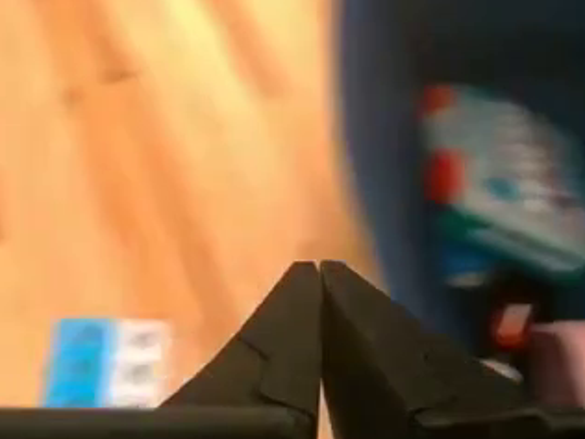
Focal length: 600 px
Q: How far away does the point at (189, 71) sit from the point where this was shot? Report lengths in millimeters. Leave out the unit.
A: 599
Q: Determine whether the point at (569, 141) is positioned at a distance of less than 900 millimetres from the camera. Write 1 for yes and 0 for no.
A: 1
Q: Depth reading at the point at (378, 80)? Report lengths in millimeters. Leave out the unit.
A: 356
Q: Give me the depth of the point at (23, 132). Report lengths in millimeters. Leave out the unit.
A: 574
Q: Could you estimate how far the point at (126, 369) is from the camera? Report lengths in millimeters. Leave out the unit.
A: 464
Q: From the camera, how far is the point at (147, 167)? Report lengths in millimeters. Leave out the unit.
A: 561
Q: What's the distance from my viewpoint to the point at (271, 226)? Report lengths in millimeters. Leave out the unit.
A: 542
